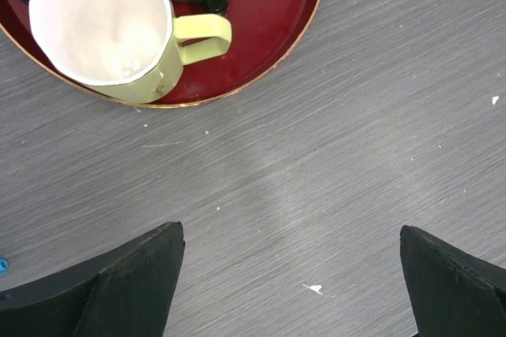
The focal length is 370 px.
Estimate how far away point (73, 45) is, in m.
0.24
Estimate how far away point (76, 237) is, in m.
0.34
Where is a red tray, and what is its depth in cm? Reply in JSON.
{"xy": [273, 2], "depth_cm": 35.1}
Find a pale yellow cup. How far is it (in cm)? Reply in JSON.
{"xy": [109, 32], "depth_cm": 27.0}
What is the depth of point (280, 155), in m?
0.36
